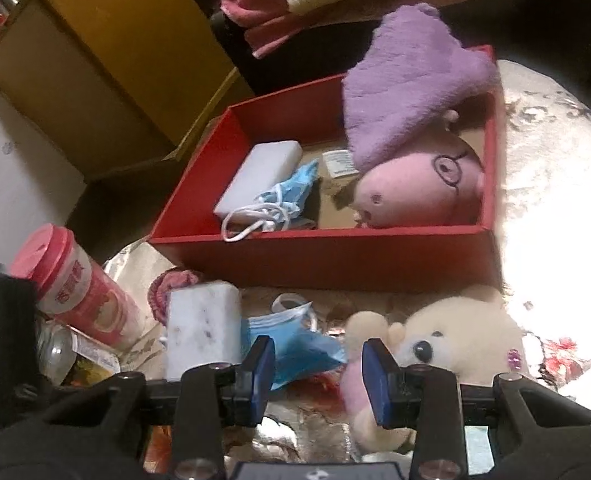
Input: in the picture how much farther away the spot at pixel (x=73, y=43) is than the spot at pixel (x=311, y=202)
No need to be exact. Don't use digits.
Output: thirty centimetres
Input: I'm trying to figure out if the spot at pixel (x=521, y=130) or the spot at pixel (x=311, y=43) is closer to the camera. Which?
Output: the spot at pixel (x=521, y=130)
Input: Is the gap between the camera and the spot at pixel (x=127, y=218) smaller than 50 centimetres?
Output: no
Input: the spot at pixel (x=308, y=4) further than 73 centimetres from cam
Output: no
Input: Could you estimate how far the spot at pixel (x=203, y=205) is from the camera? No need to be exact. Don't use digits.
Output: forty-one centimetres
